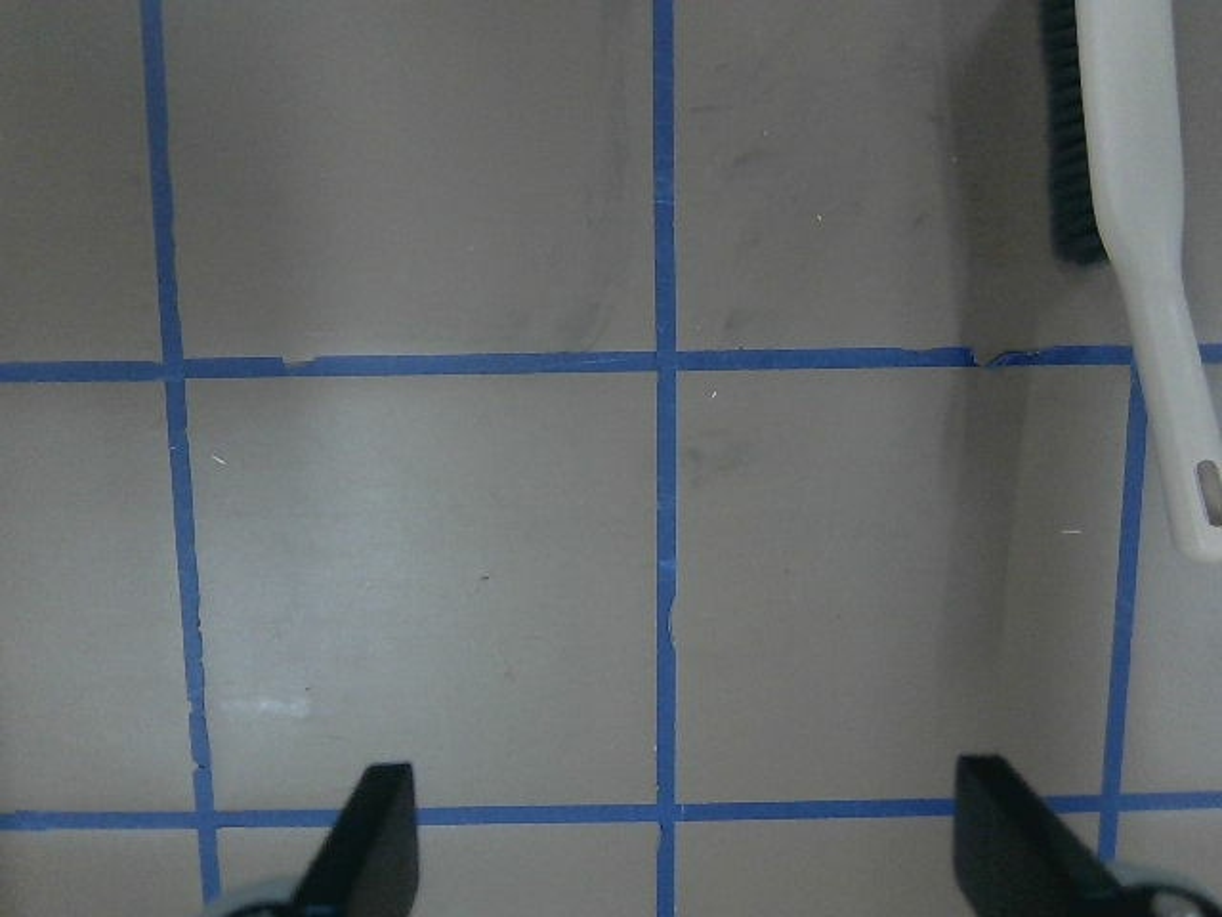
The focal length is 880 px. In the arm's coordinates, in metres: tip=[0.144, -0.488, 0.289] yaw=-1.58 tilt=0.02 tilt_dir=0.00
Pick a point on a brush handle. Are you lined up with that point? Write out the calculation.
Brush handle: at (1127, 37)
Going straight down, the gripper lands at: (641, 533)
Error right in the picture ≈ 0.208 m
Error up in the picture ≈ 0.217 m
Picture right, in the arm's axes = (cos(yaw), sin(yaw)) = (cos(-1.58), sin(-1.58)) = (-0.009, -1.000)
Picture up, in the arm's axes = (-sin(yaw), cos(yaw)) = (1.000, -0.009)
Move = error right · picture right + error up · picture up = 0.208 · (-0.009, -1.000) + 0.217 · (1.000, -0.009) = (0.215, -0.210) m
Goal = tip + move = (0.144, -0.488) + (0.215, -0.210) = (0.359, -0.698) m
Length of the move = √(0.215² + (-0.210)²) = 0.301 m
Lined up (within 0.02 m)? 0.301 ≥ 0.02, so no
